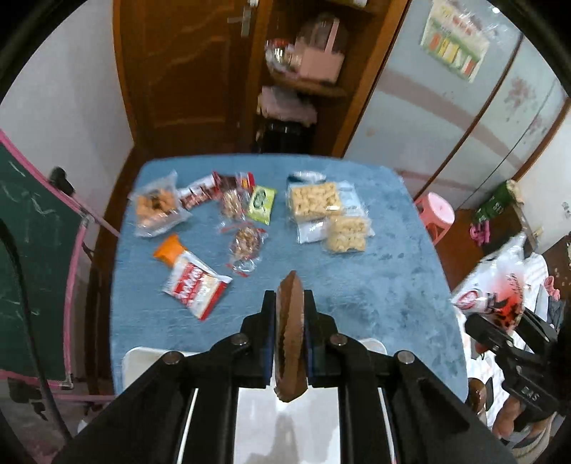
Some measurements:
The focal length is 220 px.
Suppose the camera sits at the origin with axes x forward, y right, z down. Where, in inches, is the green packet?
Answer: (15.7, -1.6, -2.8)
